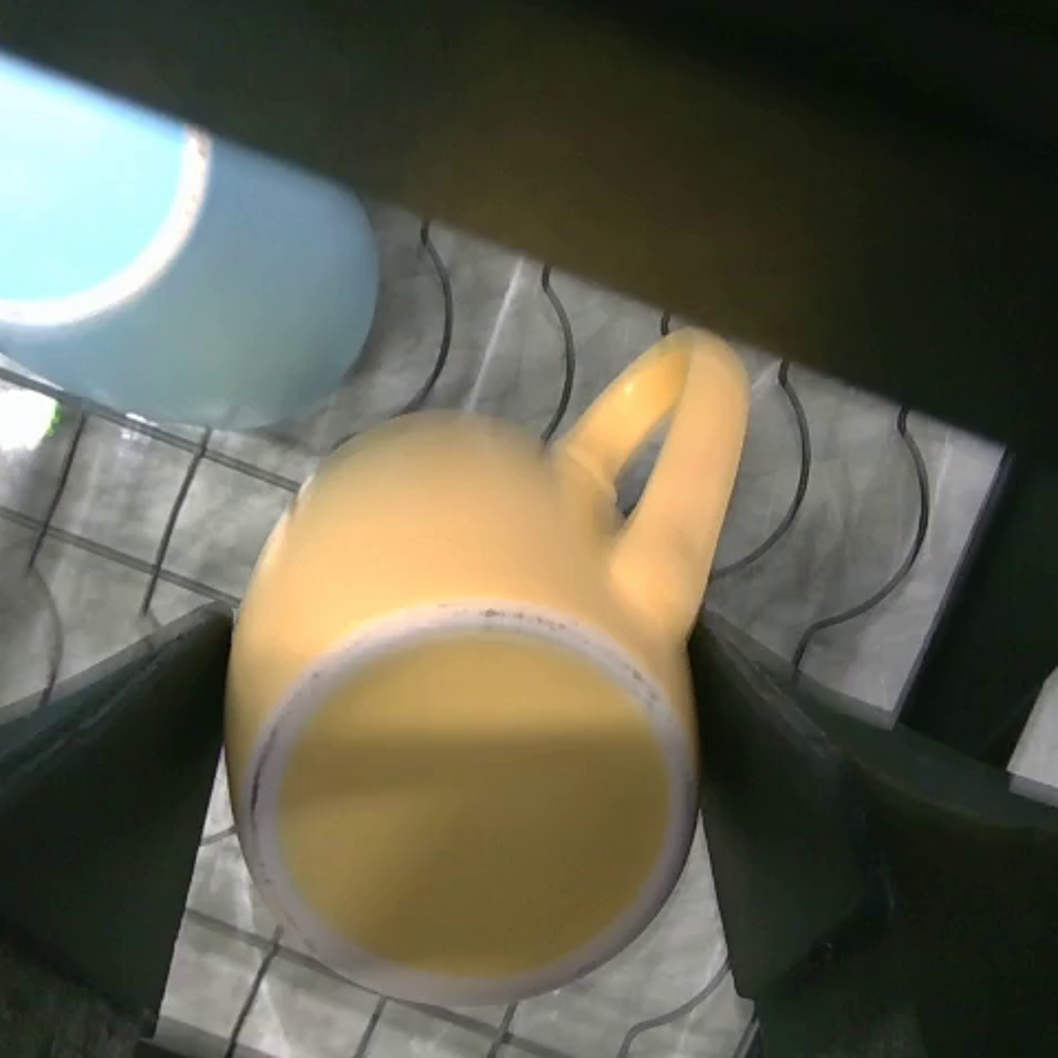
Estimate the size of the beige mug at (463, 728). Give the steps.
True size ≈ 9.0 cm
Edges: (429, 1001), (503, 424)
Apparent size = √((503 - 429)² + (1001 - 424)²) = 582 px
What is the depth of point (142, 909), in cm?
10.6
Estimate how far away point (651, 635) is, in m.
0.111
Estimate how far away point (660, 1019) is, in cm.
26.1
